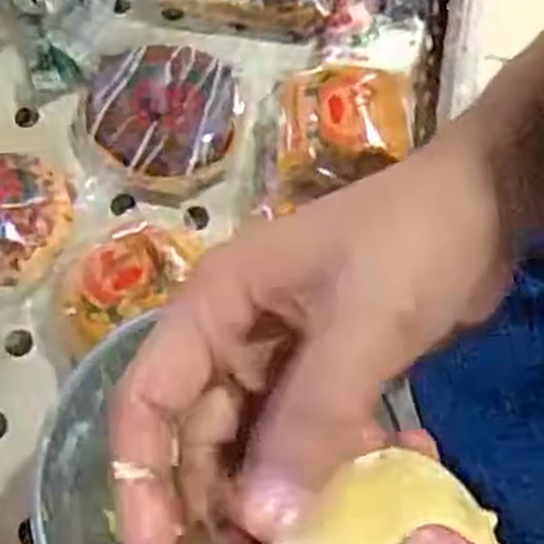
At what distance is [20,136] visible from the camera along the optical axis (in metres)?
0.735

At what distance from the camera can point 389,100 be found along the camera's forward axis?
0.643 m

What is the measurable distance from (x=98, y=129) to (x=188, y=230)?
102mm

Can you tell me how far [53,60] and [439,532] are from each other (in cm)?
58.0

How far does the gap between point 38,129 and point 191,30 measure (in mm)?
148

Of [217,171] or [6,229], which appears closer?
[6,229]

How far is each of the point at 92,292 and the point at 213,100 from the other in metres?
0.171

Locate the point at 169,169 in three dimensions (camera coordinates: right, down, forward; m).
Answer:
(-0.075, -0.075, 0.669)

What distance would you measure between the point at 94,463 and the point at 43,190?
19.2 cm

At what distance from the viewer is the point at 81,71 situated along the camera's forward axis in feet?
2.322

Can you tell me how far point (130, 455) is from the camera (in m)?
0.256

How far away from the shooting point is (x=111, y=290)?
0.621 m

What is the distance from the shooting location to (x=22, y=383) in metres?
0.641

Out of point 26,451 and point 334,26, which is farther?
point 334,26

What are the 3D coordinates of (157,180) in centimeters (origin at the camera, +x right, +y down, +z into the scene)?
(-8.4, -6.8, 67.1)

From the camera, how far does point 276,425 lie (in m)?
0.221

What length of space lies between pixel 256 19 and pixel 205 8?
42 millimetres

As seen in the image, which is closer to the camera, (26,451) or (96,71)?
(26,451)

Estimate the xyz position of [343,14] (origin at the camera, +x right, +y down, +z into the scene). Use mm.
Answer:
(54, -198, 695)

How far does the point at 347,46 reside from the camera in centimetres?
68.8

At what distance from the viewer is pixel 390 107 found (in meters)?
0.642
